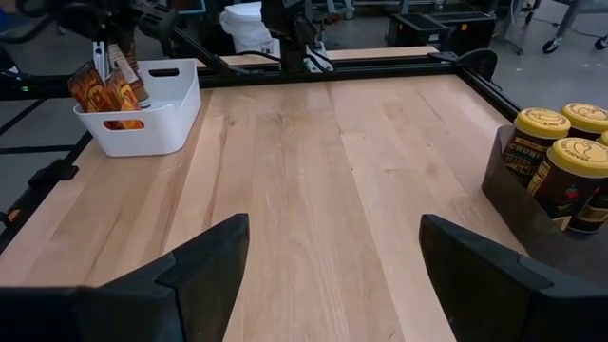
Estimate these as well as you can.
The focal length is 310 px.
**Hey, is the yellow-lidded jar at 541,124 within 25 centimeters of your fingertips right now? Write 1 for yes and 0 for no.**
0

